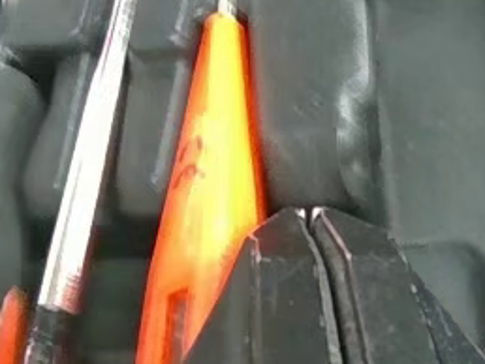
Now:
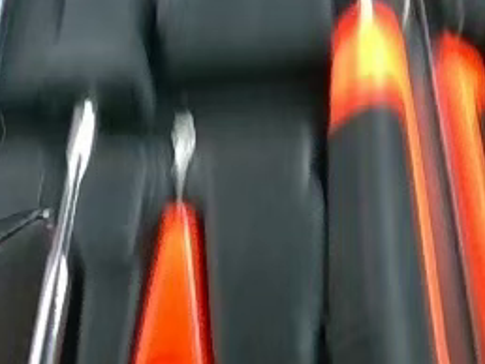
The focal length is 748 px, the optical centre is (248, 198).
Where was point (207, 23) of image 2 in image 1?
out of view
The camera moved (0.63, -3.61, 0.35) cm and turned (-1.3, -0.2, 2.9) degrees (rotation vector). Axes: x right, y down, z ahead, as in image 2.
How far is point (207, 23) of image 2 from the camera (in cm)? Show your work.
Same point in image 1: out of view, so can't triangulate
Depth ~ 14.2 cm
